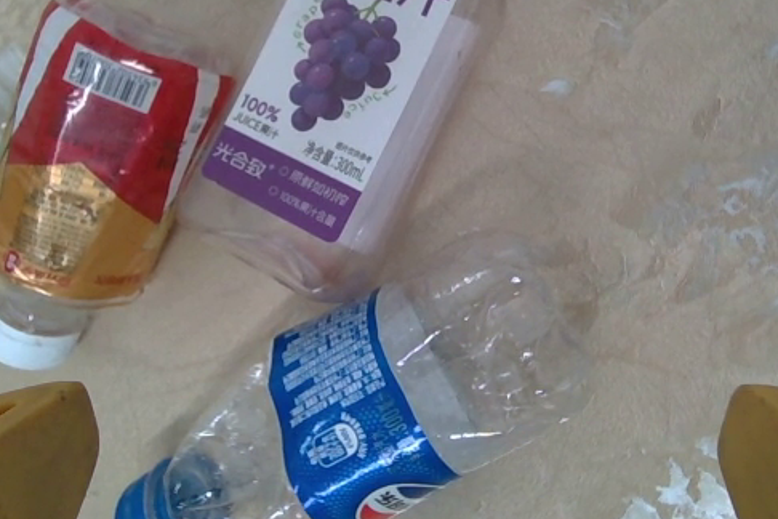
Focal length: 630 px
A person stands opposite the camera, facing it. Is 'reach left from the red-labelled bottle at (87, 183)' the right advice for getting the grape-juice bottle at (367, 63)?
Answer: Yes.
If the gripper ignored the item closer to the image's top edge, which of the grape-juice bottle at (367, 63) or the red-labelled bottle at (87, 183) would it pick?
Answer: The red-labelled bottle.
Looking at this photo, which side of the grape-juice bottle at (367, 63) holds the red-labelled bottle at (87, 183), right or left?
Answer: Left.
